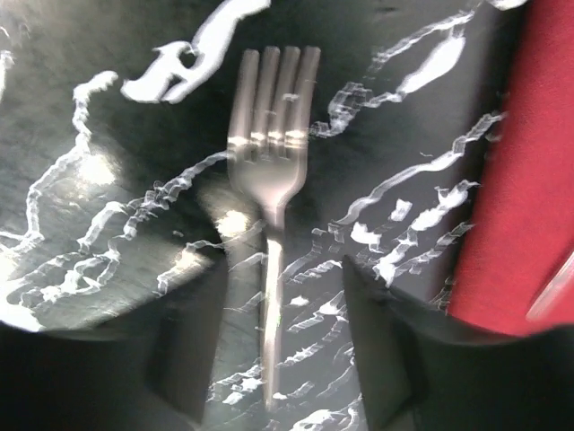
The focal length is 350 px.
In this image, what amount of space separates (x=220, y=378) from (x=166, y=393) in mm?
136

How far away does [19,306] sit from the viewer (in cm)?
13.4

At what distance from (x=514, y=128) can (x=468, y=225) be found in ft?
0.20

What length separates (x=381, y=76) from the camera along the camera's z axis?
12.5 centimetres

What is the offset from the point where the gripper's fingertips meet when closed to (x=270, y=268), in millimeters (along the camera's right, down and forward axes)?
(-6, 3, 13)

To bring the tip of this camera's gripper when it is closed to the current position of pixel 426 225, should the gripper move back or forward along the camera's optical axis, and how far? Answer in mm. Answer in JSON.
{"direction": "forward", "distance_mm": 29}

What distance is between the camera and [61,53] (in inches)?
3.69

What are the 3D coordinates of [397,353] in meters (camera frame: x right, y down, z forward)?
(0.025, 0.031, 0.080)

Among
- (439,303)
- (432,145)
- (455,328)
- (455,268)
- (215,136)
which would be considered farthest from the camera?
(439,303)

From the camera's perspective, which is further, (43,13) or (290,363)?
(290,363)

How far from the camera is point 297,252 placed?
0.531 feet

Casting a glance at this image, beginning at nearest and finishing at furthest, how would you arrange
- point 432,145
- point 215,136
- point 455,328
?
1. point 455,328
2. point 215,136
3. point 432,145

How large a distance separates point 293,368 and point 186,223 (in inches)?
5.13

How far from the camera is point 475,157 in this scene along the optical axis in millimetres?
161

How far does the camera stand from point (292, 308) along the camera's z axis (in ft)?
0.60

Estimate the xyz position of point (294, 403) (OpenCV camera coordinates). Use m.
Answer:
(0.004, 0.129, 0.244)

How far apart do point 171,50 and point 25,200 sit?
68mm

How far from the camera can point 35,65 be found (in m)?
0.09

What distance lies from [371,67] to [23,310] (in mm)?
161

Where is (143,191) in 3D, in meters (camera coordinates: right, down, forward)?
(-0.051, -0.010, 0.123)

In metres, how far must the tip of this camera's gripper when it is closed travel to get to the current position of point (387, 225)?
0.06

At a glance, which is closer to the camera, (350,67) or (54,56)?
(54,56)

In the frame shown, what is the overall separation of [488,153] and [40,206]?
182 mm

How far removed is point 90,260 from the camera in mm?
132

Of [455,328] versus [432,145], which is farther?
[432,145]

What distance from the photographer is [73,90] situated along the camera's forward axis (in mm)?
99

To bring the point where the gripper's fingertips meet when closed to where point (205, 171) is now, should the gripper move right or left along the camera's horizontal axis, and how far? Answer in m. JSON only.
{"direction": "left", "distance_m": 0.028}
